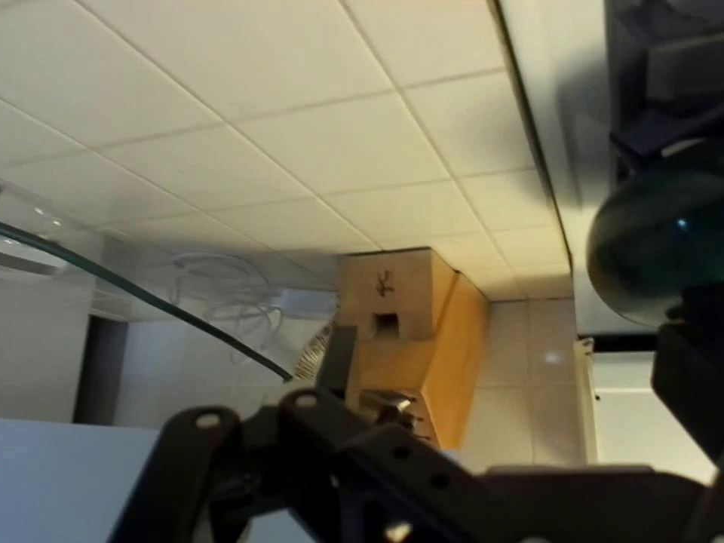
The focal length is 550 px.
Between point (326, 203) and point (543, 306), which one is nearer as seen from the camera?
point (326, 203)

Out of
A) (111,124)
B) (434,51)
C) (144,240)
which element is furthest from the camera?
(144,240)

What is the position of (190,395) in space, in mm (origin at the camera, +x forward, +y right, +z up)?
(905, -272, -198)

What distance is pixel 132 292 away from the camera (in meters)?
0.502

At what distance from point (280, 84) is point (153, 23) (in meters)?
0.066

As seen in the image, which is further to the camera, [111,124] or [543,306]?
[543,306]

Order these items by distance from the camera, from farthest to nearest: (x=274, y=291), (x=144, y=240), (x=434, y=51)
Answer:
(x=274, y=291)
(x=144, y=240)
(x=434, y=51)

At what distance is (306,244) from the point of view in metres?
0.543

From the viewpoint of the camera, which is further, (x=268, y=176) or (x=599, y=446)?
(x=599, y=446)

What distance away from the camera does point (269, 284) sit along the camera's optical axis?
2.241ft

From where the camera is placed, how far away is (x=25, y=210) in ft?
1.719

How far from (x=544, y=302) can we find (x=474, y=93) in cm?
47.7

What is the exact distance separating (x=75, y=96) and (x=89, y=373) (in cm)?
76.6

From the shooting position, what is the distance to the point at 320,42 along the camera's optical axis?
10.70 inches

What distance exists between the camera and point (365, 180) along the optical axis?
16.02 inches

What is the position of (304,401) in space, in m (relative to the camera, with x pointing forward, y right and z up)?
(0.115, -0.012, -0.027)

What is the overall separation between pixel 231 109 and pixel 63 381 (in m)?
0.744

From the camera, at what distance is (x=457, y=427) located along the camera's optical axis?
550mm

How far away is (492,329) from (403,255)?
0.258 metres

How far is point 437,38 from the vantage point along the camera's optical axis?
0.261 m

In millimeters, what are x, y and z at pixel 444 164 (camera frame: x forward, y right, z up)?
(376, 57, 73)

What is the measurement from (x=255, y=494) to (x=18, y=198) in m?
0.483

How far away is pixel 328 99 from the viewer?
0.315 m
